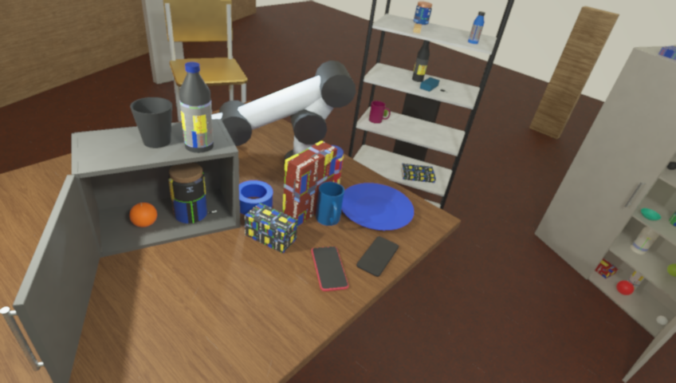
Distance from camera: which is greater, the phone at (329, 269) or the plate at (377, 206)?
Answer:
I'd go with the plate.
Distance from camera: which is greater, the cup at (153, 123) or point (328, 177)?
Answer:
I'd go with point (328, 177).
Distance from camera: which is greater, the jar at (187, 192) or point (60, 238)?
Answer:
I'd go with the jar at (187, 192).
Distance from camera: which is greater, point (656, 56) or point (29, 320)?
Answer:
I'd go with point (656, 56).
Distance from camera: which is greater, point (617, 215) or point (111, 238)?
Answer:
I'd go with point (617, 215).
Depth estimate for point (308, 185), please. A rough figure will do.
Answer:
The depth is 1.14 m.
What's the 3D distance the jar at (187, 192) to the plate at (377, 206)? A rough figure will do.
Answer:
It's about 0.56 m.
